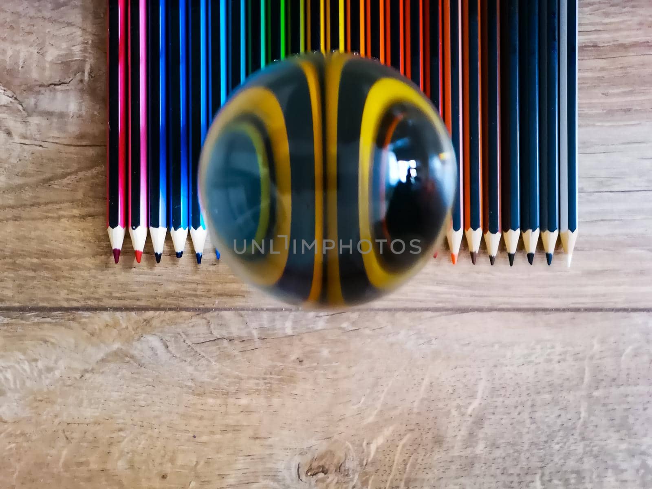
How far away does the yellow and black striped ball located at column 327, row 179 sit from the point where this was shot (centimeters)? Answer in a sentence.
From where the picture was taken, the yellow and black striped ball located at column 327, row 179 is about 21.7 cm away.
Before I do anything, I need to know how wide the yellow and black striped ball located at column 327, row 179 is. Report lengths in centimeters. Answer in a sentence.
A gripper closing on the yellow and black striped ball located at column 327, row 179 needs an opening of about 7.9 cm.
